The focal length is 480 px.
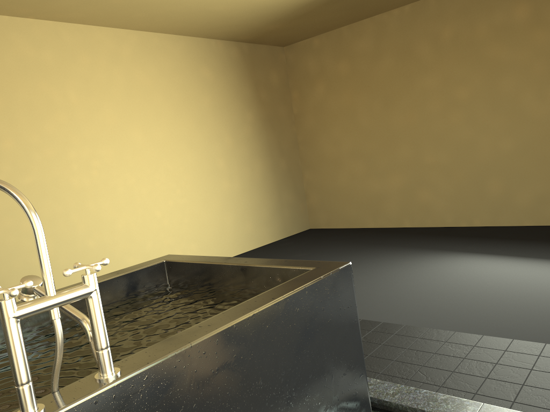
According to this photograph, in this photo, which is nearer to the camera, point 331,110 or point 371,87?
point 371,87

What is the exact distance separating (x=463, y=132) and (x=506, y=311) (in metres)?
2.95

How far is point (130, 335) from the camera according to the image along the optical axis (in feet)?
5.28

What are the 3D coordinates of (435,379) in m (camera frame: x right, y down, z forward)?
(0.76, 0.86, 2.26)

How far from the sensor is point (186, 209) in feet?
17.6

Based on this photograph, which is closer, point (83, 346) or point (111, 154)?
point (83, 346)

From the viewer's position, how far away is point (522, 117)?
4.99 meters

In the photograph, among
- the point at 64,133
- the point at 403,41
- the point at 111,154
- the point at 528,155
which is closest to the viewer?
the point at 64,133

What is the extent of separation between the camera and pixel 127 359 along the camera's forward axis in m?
1.10

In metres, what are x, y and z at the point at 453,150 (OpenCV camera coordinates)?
(2.06, -0.56, 5.51)

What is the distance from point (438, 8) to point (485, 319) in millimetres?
3843

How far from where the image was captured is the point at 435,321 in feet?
9.65

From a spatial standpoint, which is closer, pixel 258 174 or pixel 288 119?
pixel 258 174

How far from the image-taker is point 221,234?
573cm

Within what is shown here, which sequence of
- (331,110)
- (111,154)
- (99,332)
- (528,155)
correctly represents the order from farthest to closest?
(331,110) > (528,155) > (111,154) > (99,332)

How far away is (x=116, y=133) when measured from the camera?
4.75m

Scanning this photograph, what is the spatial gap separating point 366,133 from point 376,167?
0.46 m

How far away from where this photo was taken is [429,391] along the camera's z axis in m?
2.01

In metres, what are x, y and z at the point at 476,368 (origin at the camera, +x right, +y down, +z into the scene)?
(0.97, 0.82, 2.30)

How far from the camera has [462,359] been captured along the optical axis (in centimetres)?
241

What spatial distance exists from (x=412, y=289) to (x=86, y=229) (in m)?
2.97

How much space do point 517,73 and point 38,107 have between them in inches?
184

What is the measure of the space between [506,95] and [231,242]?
11.5ft
